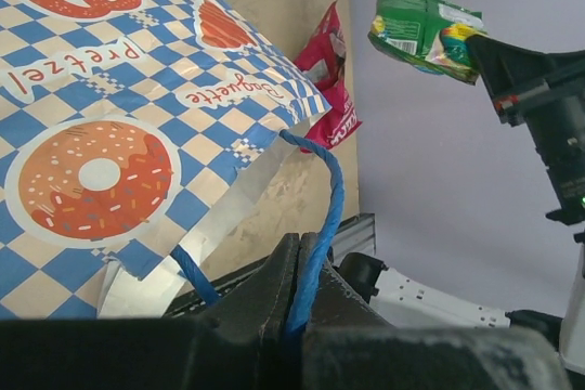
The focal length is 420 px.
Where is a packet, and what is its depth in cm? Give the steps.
Location: (420, 29)
Endpoints: (374, 20), (464, 44)
Apparent size = √((464 − 374)² + (44 − 20)²) = 93 px
Real size ≈ 9.9 cm
Distance = focal length × real size ÷ apparent size = 420 × 9.9 ÷ 93 = 44.7 cm
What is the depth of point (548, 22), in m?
0.740
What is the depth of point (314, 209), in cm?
78.3
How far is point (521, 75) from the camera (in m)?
0.413
